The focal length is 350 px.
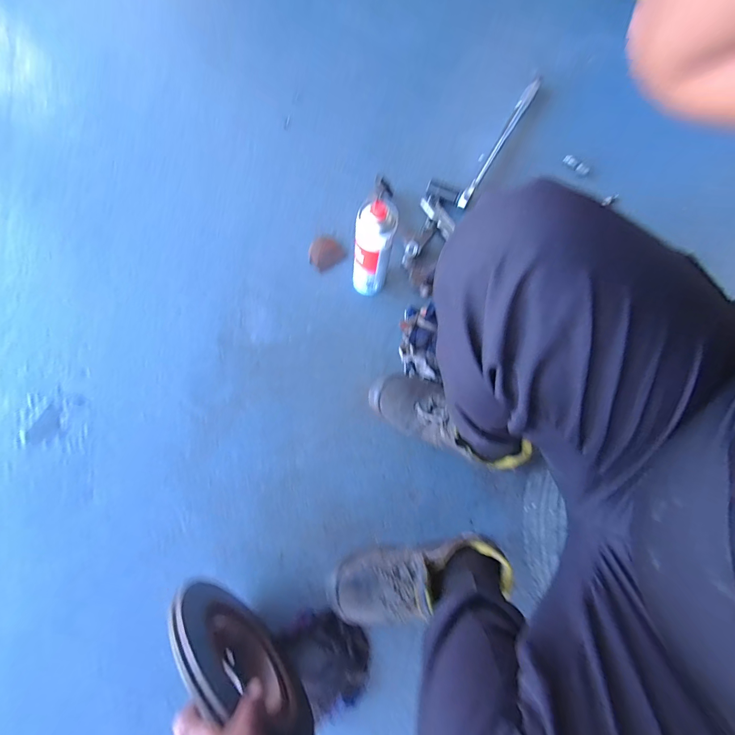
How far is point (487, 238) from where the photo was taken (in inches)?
9.77

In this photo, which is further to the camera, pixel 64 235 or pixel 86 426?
pixel 64 235

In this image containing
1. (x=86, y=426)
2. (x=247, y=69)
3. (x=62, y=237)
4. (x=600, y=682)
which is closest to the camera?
(x=600, y=682)

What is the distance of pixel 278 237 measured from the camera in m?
0.766

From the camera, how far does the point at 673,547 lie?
25.3 centimetres

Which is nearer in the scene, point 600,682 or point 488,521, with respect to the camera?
point 600,682

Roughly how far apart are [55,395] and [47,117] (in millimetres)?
710

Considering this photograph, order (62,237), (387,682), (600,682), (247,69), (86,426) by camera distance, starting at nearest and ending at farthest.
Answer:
(600,682)
(387,682)
(86,426)
(62,237)
(247,69)

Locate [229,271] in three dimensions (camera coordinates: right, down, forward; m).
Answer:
(-0.287, -0.200, 0.738)

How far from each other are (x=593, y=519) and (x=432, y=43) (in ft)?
3.998

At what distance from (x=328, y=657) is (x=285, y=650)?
2.78 inches

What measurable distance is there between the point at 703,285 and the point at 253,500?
2.186 ft

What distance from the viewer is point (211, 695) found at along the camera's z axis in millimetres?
358

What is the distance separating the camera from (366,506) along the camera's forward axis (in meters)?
0.640

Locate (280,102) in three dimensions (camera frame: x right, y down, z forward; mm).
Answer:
(-207, -630, 843)

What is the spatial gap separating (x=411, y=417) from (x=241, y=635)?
16.52 inches

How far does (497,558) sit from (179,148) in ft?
3.408

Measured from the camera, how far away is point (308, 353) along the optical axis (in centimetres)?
70.6

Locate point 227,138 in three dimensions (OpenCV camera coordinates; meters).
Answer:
(-0.319, -0.521, 0.807)

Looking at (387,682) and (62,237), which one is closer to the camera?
(387,682)

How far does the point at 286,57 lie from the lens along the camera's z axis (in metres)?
0.875

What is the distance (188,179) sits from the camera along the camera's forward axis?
30.89 inches

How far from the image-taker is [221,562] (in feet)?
1.985
